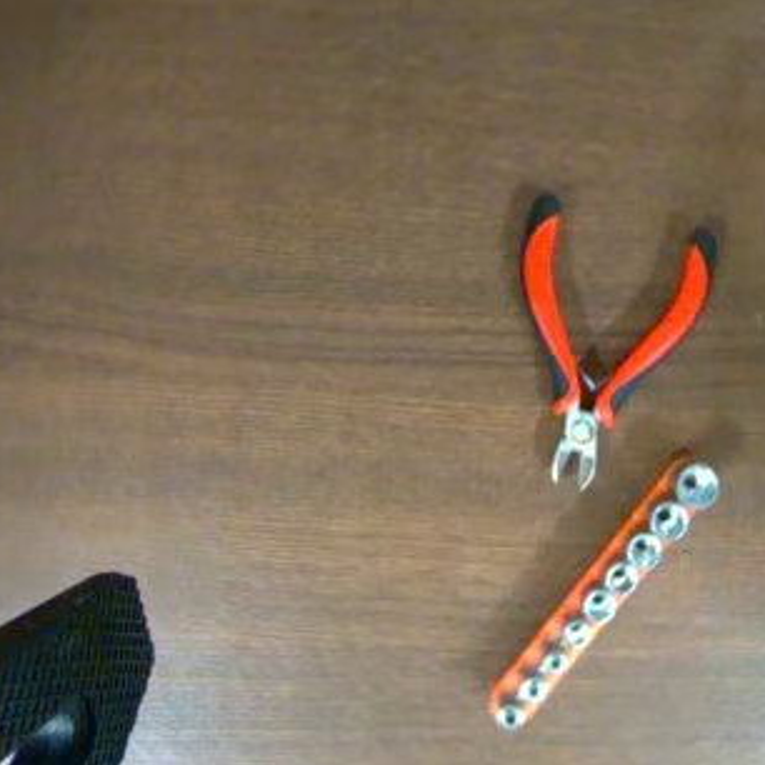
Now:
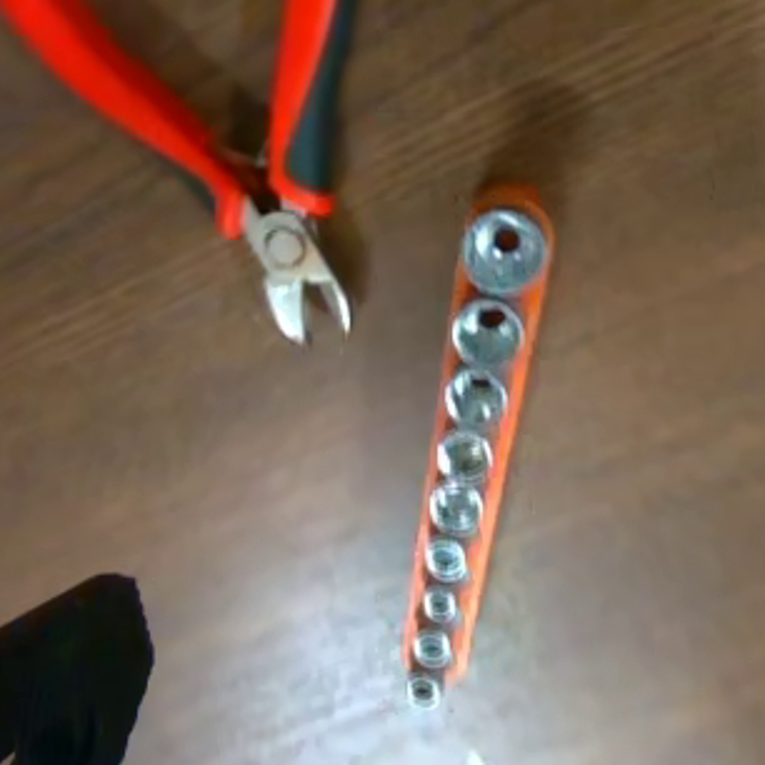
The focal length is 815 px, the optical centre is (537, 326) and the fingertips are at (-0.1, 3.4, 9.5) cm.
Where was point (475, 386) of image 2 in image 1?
[646, 544]
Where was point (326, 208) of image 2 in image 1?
[610, 424]
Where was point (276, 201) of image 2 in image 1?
[592, 407]
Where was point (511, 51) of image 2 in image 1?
[725, 398]
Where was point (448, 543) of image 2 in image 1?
[582, 624]
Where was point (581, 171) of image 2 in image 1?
[726, 468]
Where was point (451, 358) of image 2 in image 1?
[637, 524]
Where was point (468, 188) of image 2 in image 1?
[672, 448]
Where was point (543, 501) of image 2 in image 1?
[617, 634]
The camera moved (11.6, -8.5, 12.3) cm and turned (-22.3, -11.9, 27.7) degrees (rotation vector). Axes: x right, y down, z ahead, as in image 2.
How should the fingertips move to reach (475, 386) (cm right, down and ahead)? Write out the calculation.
Same point in image 1: (646, 544)
Lens distortion: small
Without the rotation = (646, 544) rotated by (22.3, 11.9, -27.7) degrees = (836, 114)
Shift in x = 836 - 475 = 361 px
Pixels from centre = 836 - 537 = 299 px
Depth = (focal length * move right - pixels from centre * move ahead) / shift = (815 * 11.6 - 299 * 12.3) / 361 = (9454 - 3677.7) / 361 = 5776.3 / 361 = 16.0 cm
Right of the camera = (x - centre x) * depth / focal length = (475 - 537) * 16.0 / 815 = -1.2 cm
Down from the camera = (y - centre y) * depth / focal length = (386 - 326) * 16.0 / 815 = 1.2 cm
Offset = (right, down, depth) - fingertips = (-1.2, 1.2, 16.0) - (-0.1, 3.4, 9.5) = (-1.1, -2.2, 6.5) cm
Between the fingers? no
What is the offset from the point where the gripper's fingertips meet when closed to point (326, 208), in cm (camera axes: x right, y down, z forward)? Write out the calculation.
Same point in image 1: (610, 424)
Lens distortion: small
Without the rotation = (610, 424) rotated by (22.3, 11.9, -27.7) degrees = (749, 16)
Shift in x = 749 - 326 = 423 px
Pixels from centre = 749 - 537 = 212 px
Depth = (focal length * move right - pixels from centre * move ahead) / shift = (815 * 11.6 - 212 * 12.3) / 423 = (9454 - 2607.6) / 423 = 6846.4 / 423 = 16.2 cm
Right of the camera = (x - centre x) * depth / focal length = (326 - 537) * 16.2 / 815 = -4.2 cm
Down from the camera = (y - centre y) * depth / focal length = (208 - 326) * 16.2 / 815 = -2.3 cm
Offset = (right, down, depth) - fingertips = (-4.2, -2.3, 16.2) - (-0.1, 3.4, 9.5) = (-4.1, -5.7, 6.7) cm
Between the fingers? no
